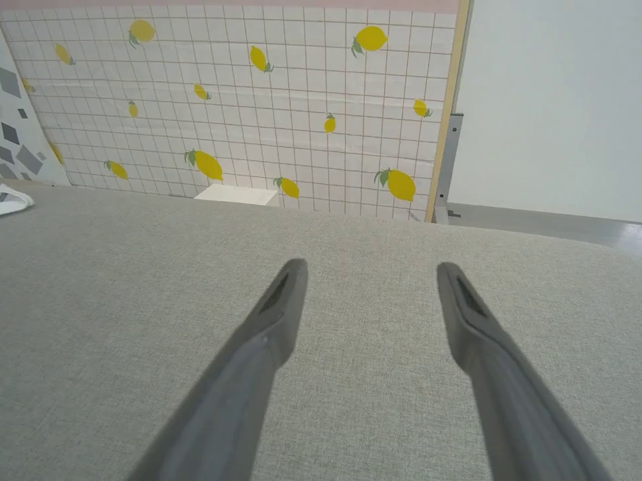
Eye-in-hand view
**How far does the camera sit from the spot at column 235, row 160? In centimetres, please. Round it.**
102

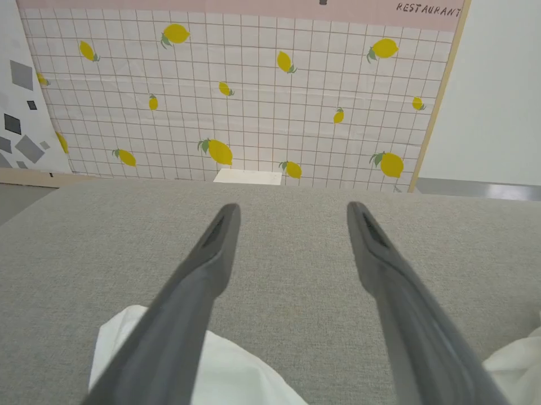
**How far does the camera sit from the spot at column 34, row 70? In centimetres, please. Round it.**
85

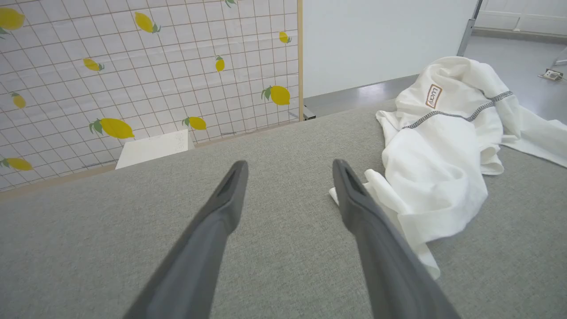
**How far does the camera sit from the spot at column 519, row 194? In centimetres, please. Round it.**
23

